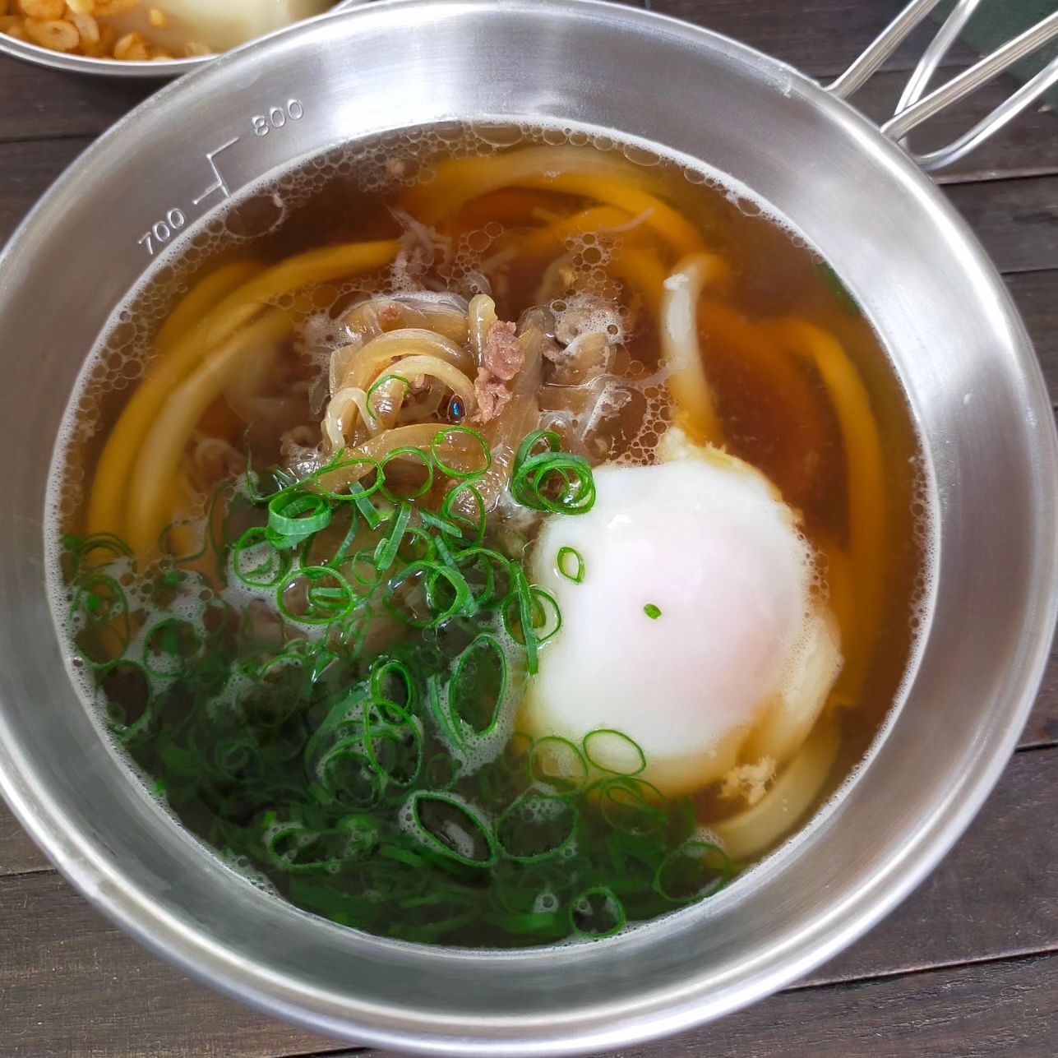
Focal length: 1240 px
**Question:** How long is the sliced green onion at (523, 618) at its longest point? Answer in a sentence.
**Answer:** That's around 1.7 cm.

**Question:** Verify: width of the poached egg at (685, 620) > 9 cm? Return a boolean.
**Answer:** False

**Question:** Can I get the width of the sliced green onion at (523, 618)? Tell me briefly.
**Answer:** Approximately 0.4 cm.

